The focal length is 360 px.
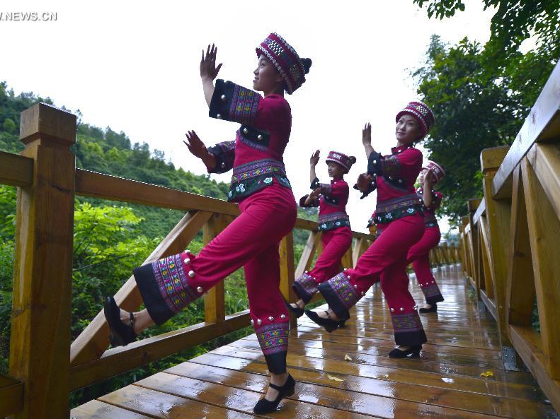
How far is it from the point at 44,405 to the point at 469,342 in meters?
2.48

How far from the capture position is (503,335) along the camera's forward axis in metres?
1.98

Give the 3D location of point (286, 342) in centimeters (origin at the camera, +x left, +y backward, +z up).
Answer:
(-3, -155, -58)

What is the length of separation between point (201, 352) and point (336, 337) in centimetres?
161

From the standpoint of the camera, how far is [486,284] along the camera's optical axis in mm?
2756

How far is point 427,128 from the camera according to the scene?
234 cm

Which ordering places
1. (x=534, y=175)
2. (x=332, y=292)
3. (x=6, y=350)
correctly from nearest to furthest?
(x=534, y=175) < (x=332, y=292) < (x=6, y=350)

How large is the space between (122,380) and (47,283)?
1.86m

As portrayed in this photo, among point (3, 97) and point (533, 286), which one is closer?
point (533, 286)

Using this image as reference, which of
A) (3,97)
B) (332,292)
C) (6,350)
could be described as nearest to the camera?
(332,292)

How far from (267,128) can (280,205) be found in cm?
33

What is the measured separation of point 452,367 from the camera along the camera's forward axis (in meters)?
1.97

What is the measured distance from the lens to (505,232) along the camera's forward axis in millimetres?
1910

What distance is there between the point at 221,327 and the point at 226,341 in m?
1.90

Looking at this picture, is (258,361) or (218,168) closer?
(218,168)

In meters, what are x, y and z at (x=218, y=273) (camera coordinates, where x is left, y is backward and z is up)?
(0.22, -1.26, -0.23)

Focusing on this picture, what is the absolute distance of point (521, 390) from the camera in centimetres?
161

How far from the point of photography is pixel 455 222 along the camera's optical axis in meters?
10.9

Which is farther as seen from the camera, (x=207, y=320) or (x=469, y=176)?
(x=469, y=176)

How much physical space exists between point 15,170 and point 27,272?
0.36m

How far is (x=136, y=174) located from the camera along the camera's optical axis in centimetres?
1646

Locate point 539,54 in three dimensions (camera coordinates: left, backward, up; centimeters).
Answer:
(-396, -561, 237)

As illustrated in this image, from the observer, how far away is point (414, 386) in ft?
5.61
